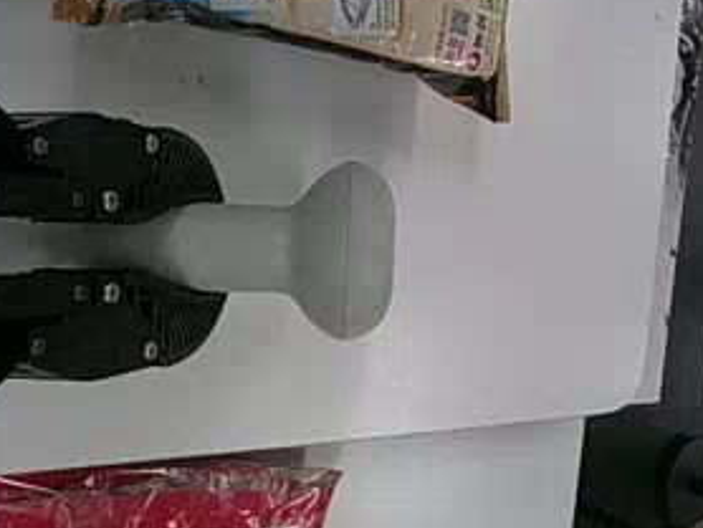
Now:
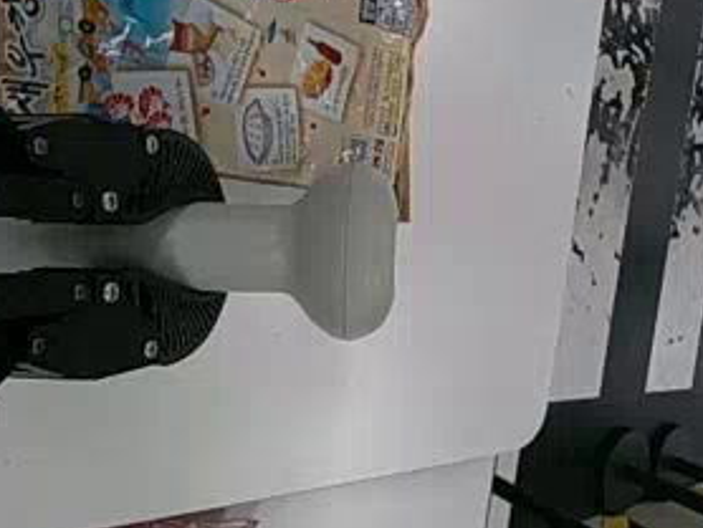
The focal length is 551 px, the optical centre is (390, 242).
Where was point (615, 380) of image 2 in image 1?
[676, 384]
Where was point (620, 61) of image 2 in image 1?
hidden
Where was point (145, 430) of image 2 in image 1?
[225, 347]
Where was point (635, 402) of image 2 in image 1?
[698, 409]
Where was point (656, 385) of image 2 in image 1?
out of view
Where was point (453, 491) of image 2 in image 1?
[542, 460]
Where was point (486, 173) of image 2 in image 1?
[575, 96]
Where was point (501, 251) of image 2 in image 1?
[593, 184]
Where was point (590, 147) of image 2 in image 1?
hidden
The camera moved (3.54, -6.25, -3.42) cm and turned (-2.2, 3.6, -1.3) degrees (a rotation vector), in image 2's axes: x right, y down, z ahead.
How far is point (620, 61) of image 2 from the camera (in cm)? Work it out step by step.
Same point in image 1: hidden, so can't triangulate
Estimated depth ≈ 182.1 cm
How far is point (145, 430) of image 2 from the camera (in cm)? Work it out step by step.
Same point in image 1: (225, 347)
Lens distortion: small
Without the rotation = (225, 347) rotated by (2.2, -3.6, 1.3) degrees = (186, 323)
Disparity in y = 323 - 430 = -107 px
Pixels from centre = 323 - 242 = 81 px
Depth = (focal length × move down - pixels from centre × move ahead) / disparity = (551 × (-6.25) - 81 × (-3.42)) / (-107) = (-3443.75 - (-277.02)) / (-107) = -3166.73 / (-107) = 29.6 cm
